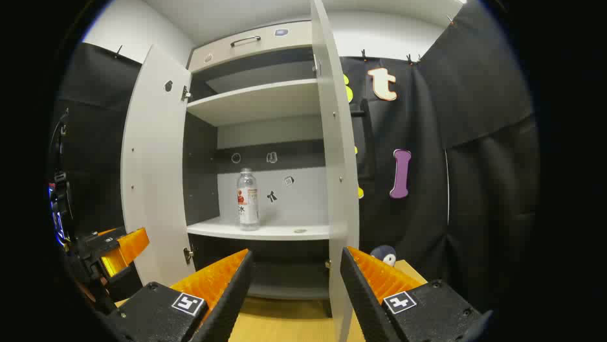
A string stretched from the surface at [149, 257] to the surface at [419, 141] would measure 1325 millimetres.
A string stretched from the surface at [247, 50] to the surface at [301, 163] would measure 549 millimetres.
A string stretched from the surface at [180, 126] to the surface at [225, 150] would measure 288 millimetres.
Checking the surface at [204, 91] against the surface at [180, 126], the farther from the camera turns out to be the surface at [204, 91].
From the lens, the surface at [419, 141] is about 958 millimetres away.
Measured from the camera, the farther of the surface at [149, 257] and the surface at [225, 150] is the surface at [225, 150].
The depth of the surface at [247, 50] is 536 millimetres.
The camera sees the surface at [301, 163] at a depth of 784 millimetres.
